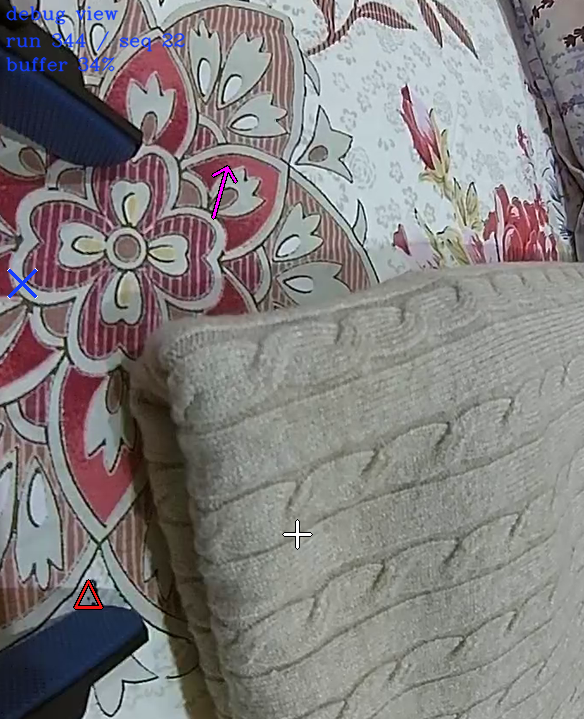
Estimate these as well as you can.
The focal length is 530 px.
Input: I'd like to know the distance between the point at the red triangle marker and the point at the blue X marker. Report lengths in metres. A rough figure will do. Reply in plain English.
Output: About 0.07 m, straight-line.
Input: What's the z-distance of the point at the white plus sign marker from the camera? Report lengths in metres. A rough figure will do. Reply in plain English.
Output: 0.10 m from the camera.
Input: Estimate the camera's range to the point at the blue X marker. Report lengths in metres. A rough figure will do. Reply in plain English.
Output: The point at the blue X marker sits about 0.10 m away.
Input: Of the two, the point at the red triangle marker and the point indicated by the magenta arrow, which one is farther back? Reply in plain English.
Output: Farther: the point indicated by the magenta arrow
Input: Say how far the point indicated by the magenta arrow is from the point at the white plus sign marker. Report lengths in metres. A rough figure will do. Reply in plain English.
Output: It's about 0.09 m.
